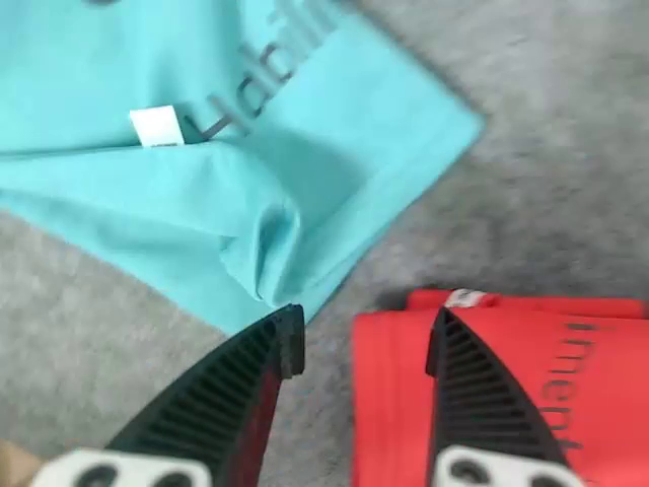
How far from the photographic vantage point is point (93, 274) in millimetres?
193

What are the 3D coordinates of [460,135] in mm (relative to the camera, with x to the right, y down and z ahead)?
(48, -42, 175)

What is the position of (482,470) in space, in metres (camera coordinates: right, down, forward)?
(0.023, 0.035, 0.072)

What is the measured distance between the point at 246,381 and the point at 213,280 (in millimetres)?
103

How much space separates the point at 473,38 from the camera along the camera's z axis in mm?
165

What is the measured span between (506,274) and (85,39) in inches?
7.42

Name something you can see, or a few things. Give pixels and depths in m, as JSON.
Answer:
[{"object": "red shirt", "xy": [537, 350], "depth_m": 0.174}, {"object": "teal shirt", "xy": [233, 172], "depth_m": 0.167}]

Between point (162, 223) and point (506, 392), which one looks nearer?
point (506, 392)

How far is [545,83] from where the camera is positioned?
0.172m

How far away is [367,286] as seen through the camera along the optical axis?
0.662 feet

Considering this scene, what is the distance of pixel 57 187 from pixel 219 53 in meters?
0.080

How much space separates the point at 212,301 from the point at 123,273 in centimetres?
3.9

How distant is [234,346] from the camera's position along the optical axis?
0.352 ft

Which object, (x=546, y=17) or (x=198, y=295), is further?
(x=198, y=295)

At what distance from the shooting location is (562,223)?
0.643ft

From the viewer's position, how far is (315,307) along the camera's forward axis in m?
0.202

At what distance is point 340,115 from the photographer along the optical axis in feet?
0.566
